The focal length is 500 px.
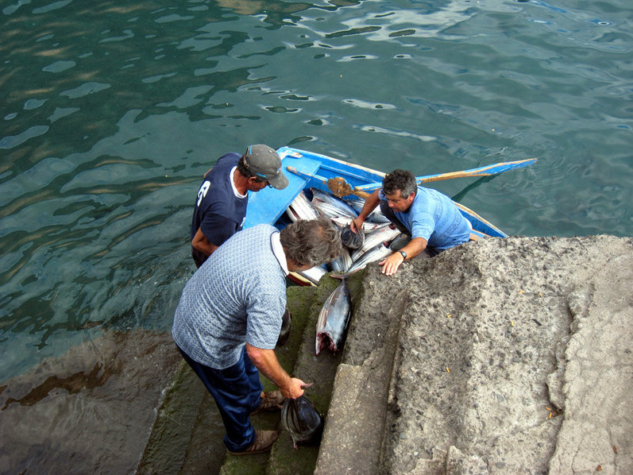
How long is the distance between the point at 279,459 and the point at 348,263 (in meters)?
3.36

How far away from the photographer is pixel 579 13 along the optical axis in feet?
39.9

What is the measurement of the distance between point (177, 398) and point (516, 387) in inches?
143

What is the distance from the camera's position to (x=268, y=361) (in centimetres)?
354

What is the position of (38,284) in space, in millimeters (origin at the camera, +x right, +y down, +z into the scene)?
(-3817, 649, 6931)

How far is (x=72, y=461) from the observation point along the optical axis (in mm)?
5295

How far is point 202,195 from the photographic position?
5132 mm

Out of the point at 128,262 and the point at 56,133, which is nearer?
the point at 128,262

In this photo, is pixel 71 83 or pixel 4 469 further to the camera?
pixel 71 83

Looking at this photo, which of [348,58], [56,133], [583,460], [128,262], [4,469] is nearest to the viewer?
[583,460]

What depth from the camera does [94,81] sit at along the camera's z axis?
9.84 m

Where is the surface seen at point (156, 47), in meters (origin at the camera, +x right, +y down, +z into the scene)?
(-3.38, -4.03, 10.69)

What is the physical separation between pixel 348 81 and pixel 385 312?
22.9ft

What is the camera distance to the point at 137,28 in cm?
1112

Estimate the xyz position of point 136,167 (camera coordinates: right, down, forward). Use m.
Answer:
(-3.07, -1.19, 8.61)

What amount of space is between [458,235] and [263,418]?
3.15m

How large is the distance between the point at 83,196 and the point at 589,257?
23.5 feet

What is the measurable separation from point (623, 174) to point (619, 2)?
5.99 m

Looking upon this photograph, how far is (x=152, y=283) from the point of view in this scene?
7088mm

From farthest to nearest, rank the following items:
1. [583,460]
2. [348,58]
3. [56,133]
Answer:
[348,58] → [56,133] → [583,460]

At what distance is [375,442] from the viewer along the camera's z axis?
366 centimetres

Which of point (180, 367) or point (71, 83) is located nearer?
point (180, 367)

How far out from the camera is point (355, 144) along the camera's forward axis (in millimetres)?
9297
